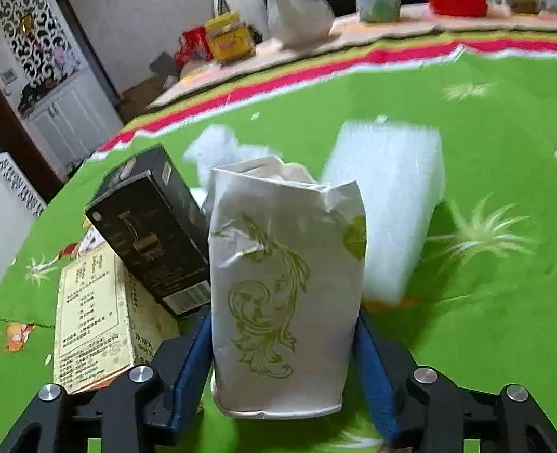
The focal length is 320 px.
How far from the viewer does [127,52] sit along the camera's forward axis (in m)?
3.144

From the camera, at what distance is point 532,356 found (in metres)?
0.095

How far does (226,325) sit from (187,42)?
9.878 feet

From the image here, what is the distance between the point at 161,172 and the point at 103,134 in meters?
3.149

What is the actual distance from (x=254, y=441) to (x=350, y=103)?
29.5cm

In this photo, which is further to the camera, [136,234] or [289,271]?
[136,234]

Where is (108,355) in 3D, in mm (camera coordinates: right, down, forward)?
(-68, 51, 107)

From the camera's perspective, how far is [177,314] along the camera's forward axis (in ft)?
0.554

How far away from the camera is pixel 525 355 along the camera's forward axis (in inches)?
3.83

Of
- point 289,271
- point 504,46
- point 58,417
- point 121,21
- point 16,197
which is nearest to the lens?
point 58,417

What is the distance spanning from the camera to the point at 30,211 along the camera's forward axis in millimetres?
1660

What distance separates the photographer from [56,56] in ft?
7.517

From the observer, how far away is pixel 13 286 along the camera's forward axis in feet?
0.919

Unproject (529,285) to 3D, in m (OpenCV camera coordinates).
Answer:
(0.121, 0.028, 0.117)

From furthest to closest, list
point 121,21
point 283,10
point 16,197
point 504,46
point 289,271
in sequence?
point 121,21, point 16,197, point 283,10, point 504,46, point 289,271

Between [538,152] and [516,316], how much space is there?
140 mm

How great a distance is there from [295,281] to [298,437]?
6.9 centimetres

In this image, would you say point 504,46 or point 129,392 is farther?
point 504,46

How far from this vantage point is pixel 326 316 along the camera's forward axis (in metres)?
0.101

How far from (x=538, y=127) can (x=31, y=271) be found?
0.523m

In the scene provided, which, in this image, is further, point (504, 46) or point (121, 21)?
point (121, 21)

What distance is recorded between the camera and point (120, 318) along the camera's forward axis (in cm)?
11.9

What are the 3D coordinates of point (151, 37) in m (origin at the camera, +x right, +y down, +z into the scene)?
(-1.447, -2.163, 2.984)
